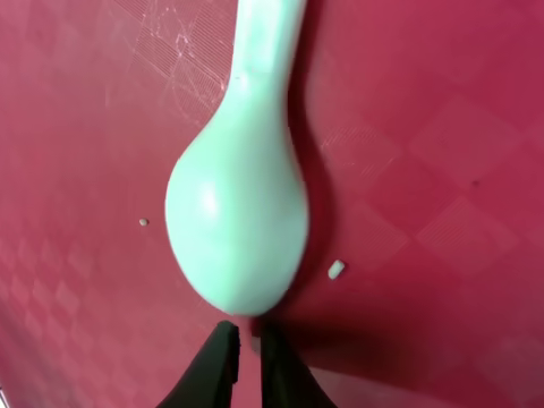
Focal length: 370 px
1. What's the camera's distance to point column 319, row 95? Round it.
7 centimeters
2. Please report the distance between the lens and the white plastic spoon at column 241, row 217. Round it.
7 centimeters
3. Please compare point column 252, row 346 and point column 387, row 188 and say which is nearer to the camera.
Point column 387, row 188
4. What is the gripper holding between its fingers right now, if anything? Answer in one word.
Nothing
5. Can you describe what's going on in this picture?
A pale, mint-tinted spoon lies with its rounded back facing up on a red surface with a faint diamond pattern. A few small crumb-like specks are scattered around it. Two dark gripper fingers reach in from the bottom edge, close to the tip of the spoon's bowl.
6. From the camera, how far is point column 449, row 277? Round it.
7 centimeters
